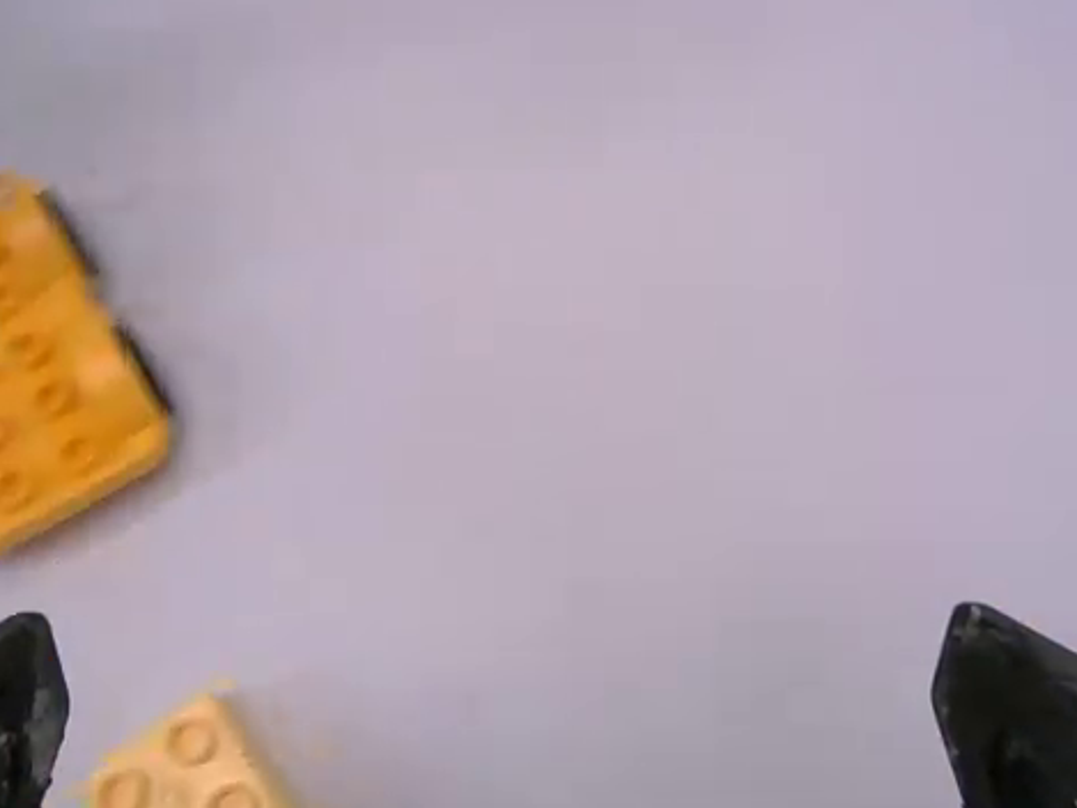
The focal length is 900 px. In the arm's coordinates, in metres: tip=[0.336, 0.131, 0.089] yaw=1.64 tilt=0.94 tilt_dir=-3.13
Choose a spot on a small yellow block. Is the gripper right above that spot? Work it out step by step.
Small yellow block: pixel (184, 802)
Going straight down, the gripper lands at: (469, 740)
Offset right in the image ≈ -0.059 m
Offset up in the image ≈ -0.013 m
Image right, in the arm's axes = (cos(yaw), sin(yaw)) = (cos(1.64), sin(1.64)) = (-0.069, 0.998)
Image up, in the arm's axes = (-sin(yaw), cos(yaw)) = (-0.998, -0.069)
Move = offset right × image right + offset up × image up = -0.059 × (-0.069, 0.998) + (-0.013) × (-0.998, -0.069) = (0.017, -0.058) m
Goal = tip + move = (0.336, 0.131) + (0.017, -0.058) = (0.353, 0.073) m
Length of the move = √(0.017² + (-0.058)²) = 0.060 m
Lined up (within 0.02 m)? 0.060 ≥ 0.02, so no
